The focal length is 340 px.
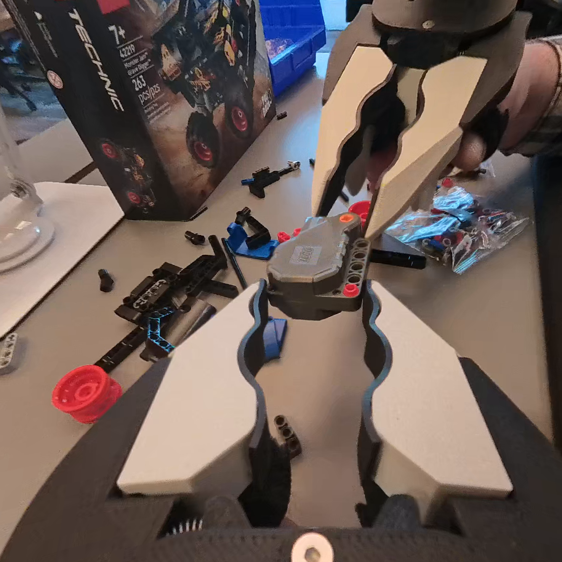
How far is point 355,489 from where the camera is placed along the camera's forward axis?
0.526ft

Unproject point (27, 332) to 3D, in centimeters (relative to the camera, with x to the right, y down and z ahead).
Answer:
(-19.4, 4.4, 28.1)

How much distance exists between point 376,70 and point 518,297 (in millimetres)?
176

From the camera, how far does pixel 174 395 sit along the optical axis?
0.265ft

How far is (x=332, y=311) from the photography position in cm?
13.9

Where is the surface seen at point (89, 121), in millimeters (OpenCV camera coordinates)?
(-152, -124, 312)

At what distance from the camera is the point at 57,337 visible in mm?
273

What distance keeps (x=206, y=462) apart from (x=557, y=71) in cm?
32.1

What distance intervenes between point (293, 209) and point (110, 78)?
0.170m

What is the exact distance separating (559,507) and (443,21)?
0.213 metres

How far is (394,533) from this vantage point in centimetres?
4.6

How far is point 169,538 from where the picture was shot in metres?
0.048

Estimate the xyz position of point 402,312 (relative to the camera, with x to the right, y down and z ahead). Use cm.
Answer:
(4.0, 1.2, 10.7)

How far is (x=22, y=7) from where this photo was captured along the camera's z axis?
268 mm

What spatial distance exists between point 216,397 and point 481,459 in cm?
5.9

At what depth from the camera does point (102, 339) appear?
0.265 m

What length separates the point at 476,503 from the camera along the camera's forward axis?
5.2cm

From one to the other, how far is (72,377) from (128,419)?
0.176 meters
